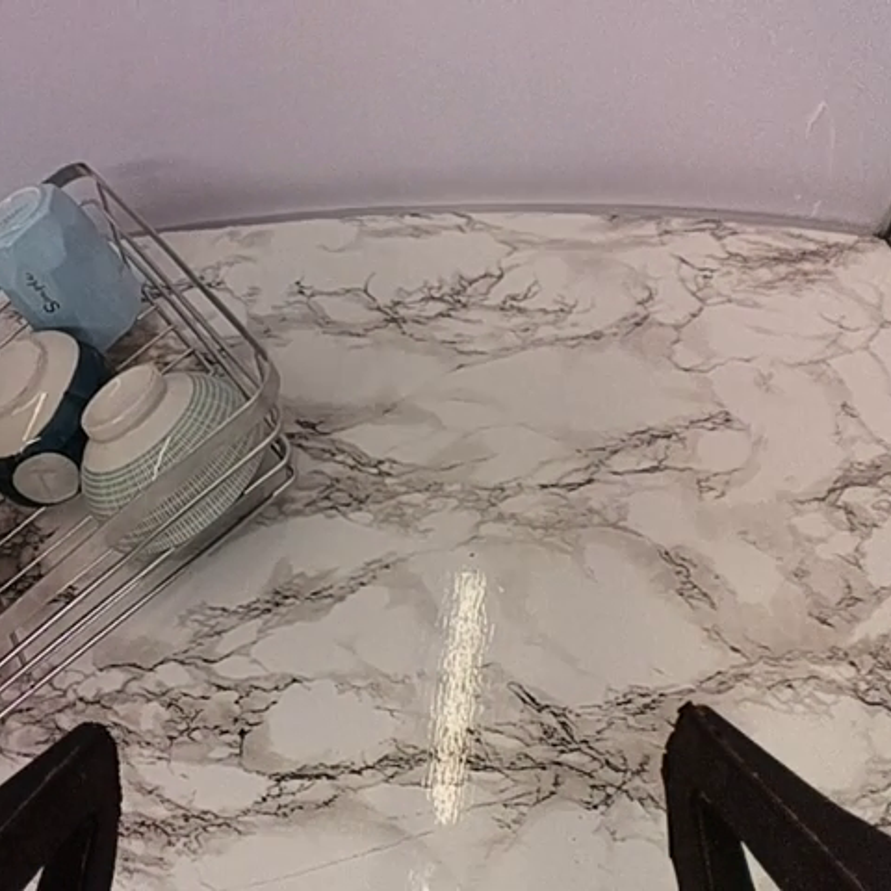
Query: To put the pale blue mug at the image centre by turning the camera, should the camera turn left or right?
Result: Left.
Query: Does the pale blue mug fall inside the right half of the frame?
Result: No.
